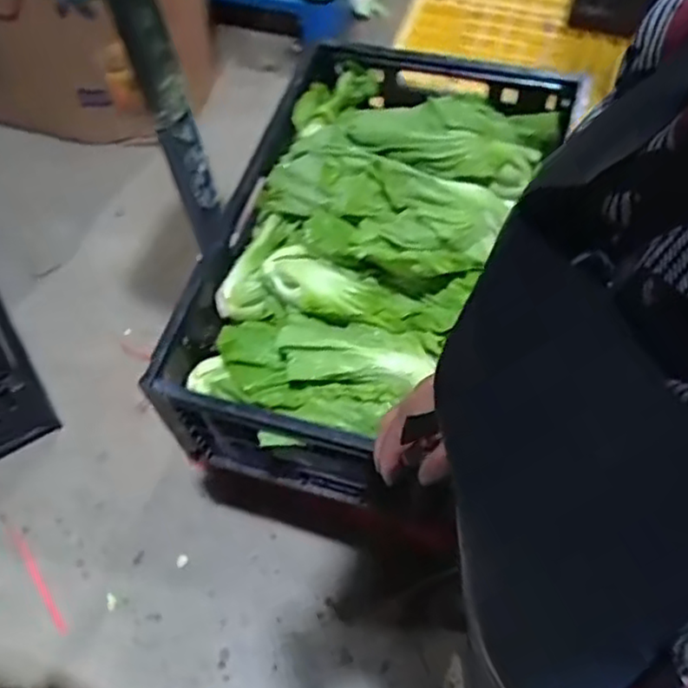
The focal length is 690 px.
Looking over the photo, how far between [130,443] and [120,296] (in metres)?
0.310

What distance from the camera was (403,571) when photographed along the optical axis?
1.177 metres

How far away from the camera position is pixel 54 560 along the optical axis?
3.899ft

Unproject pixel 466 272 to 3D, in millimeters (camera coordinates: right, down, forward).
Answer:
(143, -82, 828)

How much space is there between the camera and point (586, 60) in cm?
182.8

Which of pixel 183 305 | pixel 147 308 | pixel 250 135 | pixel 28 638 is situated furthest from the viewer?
pixel 250 135

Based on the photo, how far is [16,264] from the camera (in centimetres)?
152.4

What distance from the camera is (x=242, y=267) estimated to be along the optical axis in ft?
2.835

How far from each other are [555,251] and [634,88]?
0.085 meters

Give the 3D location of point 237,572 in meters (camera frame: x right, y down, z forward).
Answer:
(-0.191, 0.407, 1.203)

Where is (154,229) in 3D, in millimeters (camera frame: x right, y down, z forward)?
(-476, -287, 1743)

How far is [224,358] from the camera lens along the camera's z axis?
0.787 metres

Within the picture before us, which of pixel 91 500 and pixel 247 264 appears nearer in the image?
pixel 247 264

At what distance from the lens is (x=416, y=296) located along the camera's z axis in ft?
2.781

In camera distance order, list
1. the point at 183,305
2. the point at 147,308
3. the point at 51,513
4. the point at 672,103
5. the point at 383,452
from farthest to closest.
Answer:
1. the point at 147,308
2. the point at 51,513
3. the point at 183,305
4. the point at 383,452
5. the point at 672,103

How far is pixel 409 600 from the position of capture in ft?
3.755

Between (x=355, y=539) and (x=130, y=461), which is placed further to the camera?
(x=130, y=461)

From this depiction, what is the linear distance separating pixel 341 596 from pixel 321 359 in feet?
1.976

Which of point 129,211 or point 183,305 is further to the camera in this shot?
point 129,211

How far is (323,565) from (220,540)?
0.191 m

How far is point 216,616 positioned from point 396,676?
0.325m

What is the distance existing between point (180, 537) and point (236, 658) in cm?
23.4

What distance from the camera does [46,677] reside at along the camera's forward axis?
43.05 inches
